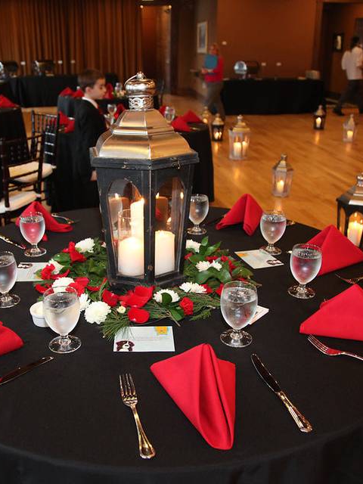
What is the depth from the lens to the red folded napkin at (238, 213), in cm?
197.1
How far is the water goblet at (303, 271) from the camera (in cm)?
141.1
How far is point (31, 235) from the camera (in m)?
1.729
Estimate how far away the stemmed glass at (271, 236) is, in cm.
169.2
